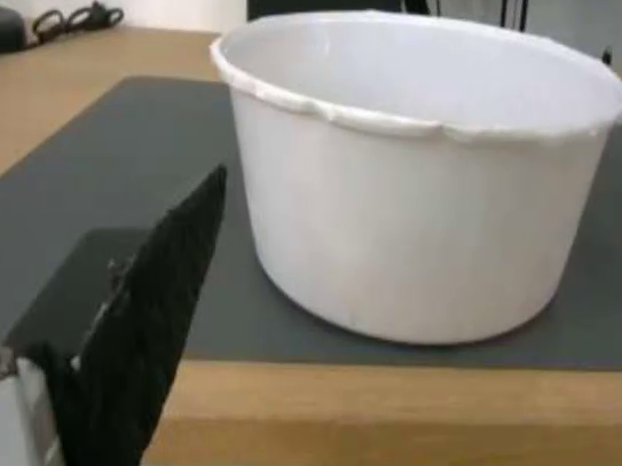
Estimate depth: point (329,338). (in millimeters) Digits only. 282
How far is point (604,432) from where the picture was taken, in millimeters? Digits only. 237
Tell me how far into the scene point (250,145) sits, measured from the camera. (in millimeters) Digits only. 276
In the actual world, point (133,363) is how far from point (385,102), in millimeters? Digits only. 333
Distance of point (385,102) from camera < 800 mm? yes
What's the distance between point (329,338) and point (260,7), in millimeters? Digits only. 513
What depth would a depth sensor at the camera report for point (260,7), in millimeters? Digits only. 720
